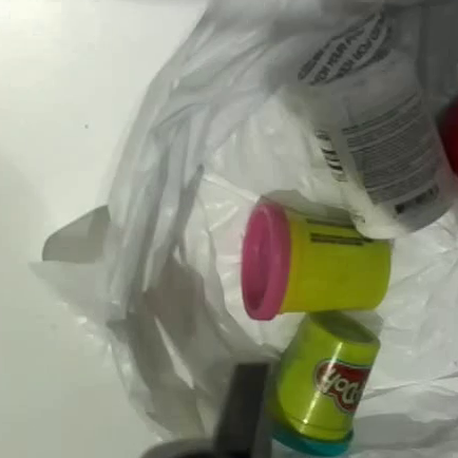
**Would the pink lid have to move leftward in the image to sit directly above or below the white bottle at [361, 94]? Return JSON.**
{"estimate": "no"}

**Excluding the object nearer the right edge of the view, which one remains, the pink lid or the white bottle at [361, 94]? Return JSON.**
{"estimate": "the pink lid"}

